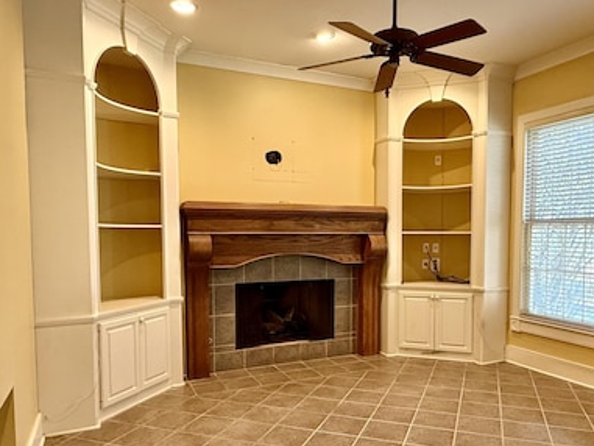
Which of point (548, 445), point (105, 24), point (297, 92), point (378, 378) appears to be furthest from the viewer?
point (297, 92)

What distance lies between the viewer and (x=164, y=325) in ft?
12.5

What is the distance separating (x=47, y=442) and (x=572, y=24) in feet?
15.8

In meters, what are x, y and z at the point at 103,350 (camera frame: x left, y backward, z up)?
(1.34, -3.23, -0.90)

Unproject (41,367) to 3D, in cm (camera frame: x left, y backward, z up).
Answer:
(162, -298, -93)

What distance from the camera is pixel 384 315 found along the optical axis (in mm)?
4801

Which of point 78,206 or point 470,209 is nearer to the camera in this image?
point 78,206

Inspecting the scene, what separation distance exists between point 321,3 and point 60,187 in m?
2.19

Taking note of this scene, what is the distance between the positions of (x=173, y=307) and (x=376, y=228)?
7.09 ft

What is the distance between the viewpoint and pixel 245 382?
3.98 meters

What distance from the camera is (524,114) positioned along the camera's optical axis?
4413mm

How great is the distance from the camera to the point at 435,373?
4.15 meters

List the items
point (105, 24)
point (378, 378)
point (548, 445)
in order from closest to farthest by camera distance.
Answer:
point (548, 445) < point (105, 24) < point (378, 378)

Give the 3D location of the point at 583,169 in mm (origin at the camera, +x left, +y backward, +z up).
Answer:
(-2497, -3843, 459)

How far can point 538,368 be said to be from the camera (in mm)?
4149

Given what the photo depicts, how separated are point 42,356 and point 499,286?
156 inches

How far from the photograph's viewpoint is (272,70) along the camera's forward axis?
4671mm

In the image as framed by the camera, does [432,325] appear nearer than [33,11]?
No

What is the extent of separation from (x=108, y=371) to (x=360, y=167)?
3185 millimetres

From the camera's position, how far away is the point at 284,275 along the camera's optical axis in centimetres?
460

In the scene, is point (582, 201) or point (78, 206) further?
point (582, 201)

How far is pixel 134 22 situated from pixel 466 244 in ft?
12.3

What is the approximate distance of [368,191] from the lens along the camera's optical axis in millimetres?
5063
